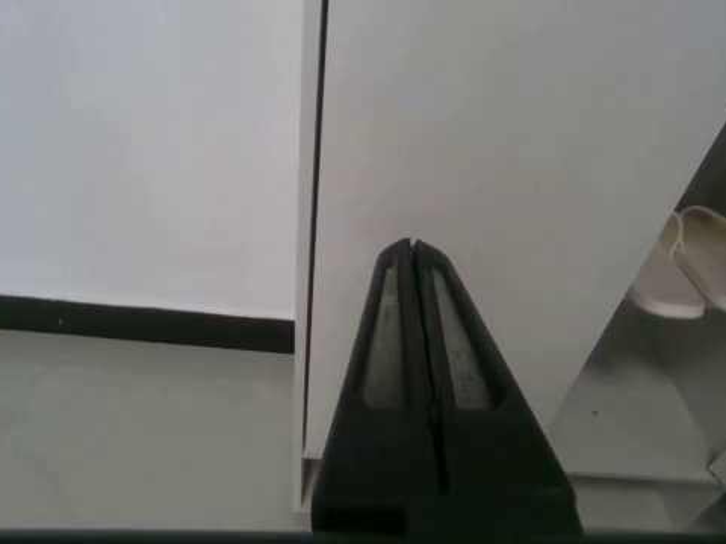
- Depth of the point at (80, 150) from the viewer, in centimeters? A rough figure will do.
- Roughly 58 centimeters from the viewpoint.
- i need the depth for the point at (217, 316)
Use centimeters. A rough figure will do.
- 73 centimeters from the camera.
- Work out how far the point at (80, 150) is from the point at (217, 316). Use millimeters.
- Best guess: 281 millimeters.
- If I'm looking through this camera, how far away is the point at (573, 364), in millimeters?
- About 405 millimeters from the camera.
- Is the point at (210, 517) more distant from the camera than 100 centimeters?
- No.
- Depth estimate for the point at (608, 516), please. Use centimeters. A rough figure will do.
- It's 62 centimeters away.
